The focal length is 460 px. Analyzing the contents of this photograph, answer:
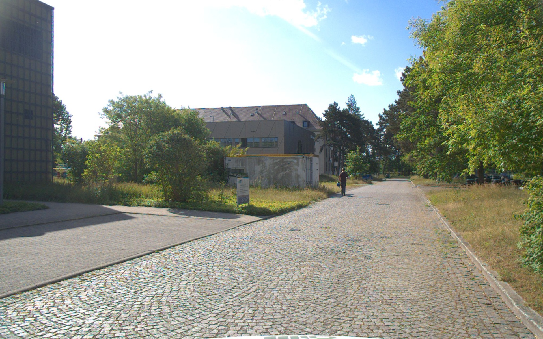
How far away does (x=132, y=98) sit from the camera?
112 ft

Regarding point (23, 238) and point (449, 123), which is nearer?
point (449, 123)

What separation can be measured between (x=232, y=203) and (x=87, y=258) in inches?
427

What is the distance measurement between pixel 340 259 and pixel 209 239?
3457 millimetres

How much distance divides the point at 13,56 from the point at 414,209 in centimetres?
2118

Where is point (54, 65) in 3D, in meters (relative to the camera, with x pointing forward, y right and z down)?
(26.29, -12.77, -5.57)

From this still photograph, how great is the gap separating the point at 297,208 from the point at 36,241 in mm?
12486

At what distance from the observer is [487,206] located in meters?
15.4

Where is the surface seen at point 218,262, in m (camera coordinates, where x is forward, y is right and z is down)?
(7.64, -0.96, 1.52)

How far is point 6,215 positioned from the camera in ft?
44.5

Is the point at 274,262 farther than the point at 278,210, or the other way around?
the point at 278,210

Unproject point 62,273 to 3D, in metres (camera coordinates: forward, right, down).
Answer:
(6.68, -3.13, 1.49)

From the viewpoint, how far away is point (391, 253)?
871 centimetres

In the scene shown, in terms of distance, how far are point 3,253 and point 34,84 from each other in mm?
19677

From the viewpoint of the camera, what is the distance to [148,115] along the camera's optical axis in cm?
3333

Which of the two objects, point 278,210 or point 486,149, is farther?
point 278,210

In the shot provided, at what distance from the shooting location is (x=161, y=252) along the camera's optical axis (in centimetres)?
865

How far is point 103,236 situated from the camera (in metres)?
10.2

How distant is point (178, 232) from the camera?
441 inches

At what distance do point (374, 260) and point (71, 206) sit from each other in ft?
41.8

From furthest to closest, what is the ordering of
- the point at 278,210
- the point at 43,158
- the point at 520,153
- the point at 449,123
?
the point at 43,158
the point at 278,210
the point at 449,123
the point at 520,153

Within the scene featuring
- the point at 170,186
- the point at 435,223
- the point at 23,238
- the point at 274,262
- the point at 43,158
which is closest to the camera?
the point at 274,262

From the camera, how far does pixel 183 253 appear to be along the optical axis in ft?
27.9
